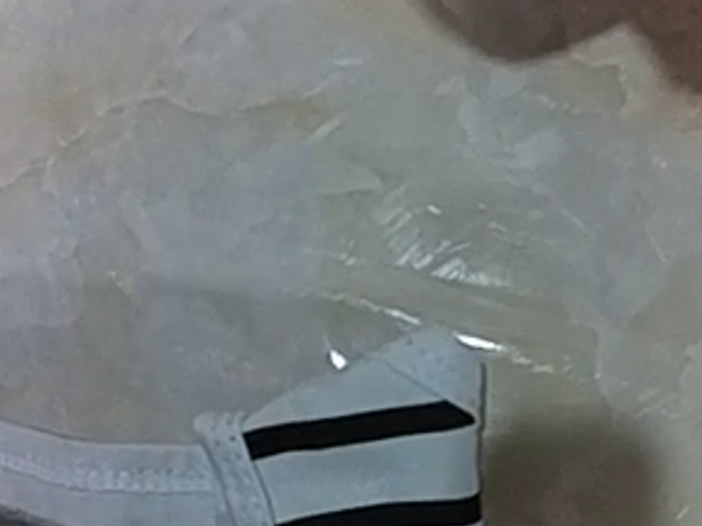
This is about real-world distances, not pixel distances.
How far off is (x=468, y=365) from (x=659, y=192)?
2.06 inches

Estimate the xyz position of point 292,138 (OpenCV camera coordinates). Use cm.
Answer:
(-1.3, -2.6, 17.8)

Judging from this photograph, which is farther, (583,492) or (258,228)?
(258,228)

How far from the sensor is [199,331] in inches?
6.84

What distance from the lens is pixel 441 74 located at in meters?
0.174

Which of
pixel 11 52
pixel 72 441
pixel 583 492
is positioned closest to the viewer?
pixel 583 492

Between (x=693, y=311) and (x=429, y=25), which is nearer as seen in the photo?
(x=693, y=311)

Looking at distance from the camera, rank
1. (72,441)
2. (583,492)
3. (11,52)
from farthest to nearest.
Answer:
(11,52) > (72,441) > (583,492)

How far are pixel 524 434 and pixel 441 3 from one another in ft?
0.307

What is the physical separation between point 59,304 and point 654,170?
132mm

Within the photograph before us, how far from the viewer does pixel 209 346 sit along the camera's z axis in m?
0.173

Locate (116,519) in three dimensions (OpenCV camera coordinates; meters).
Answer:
(-0.050, 0.051, 0.163)

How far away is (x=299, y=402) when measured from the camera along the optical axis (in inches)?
6.41

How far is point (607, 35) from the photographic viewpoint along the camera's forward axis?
0.169 m

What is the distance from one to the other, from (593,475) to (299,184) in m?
0.084

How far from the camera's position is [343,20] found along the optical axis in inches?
7.12

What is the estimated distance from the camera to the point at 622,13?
0.555 ft

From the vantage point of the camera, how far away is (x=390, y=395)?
0.160m

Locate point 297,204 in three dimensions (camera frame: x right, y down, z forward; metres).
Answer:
(-0.011, -0.012, 0.175)

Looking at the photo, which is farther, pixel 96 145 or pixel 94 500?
pixel 96 145

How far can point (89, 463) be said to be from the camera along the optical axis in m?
0.170

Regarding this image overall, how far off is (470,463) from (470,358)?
2.1 cm
